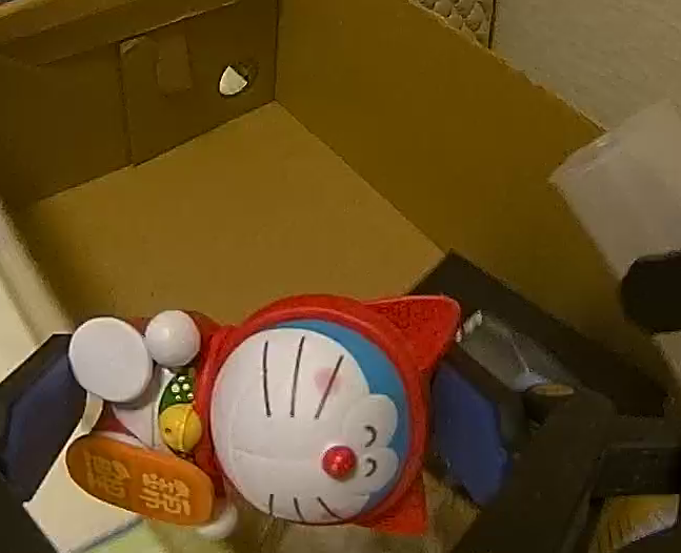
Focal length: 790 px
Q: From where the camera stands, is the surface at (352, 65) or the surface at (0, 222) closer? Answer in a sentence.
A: I'd say the surface at (0, 222).
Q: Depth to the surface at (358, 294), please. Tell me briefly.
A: About 16.0 inches.
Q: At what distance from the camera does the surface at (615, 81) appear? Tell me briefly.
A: About 33.2 inches from the camera.
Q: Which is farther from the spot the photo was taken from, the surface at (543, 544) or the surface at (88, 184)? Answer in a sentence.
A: The surface at (88, 184) is farther.
